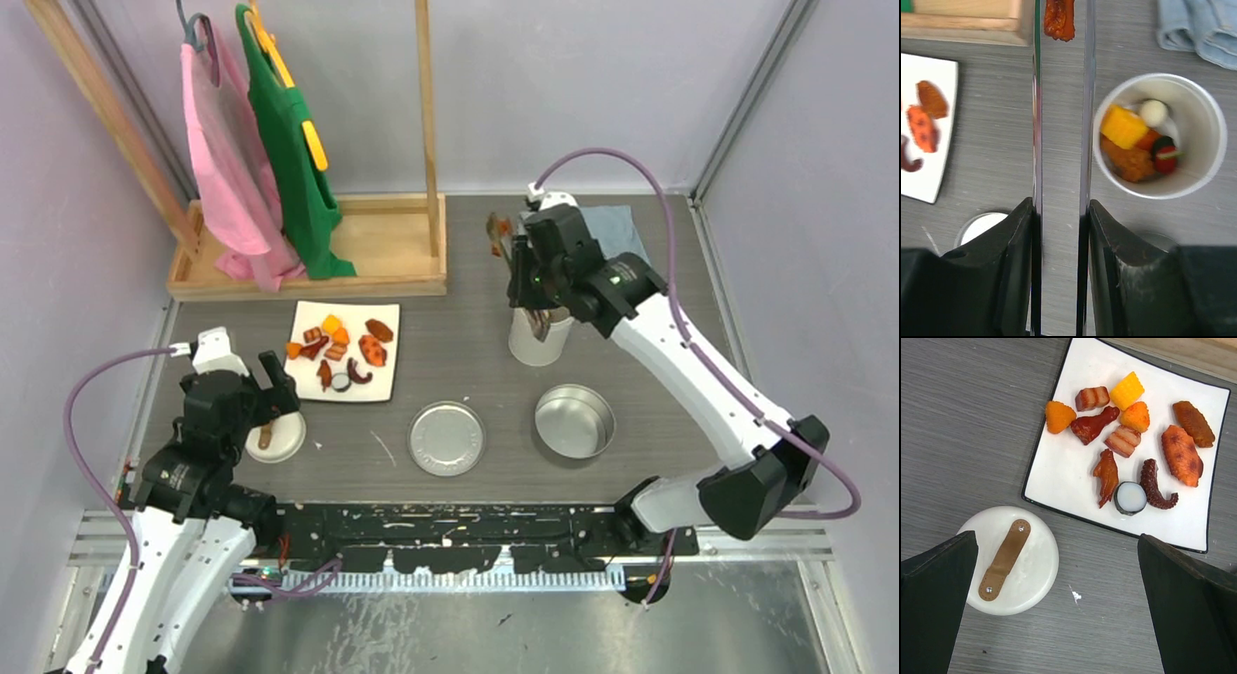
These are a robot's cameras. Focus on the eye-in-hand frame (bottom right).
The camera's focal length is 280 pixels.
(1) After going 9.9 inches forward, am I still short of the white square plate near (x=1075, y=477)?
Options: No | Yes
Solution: No
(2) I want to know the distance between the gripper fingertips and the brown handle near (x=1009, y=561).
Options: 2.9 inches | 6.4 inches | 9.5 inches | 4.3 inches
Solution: 4.3 inches
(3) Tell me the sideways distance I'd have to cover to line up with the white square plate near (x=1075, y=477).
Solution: 0.7 inches right
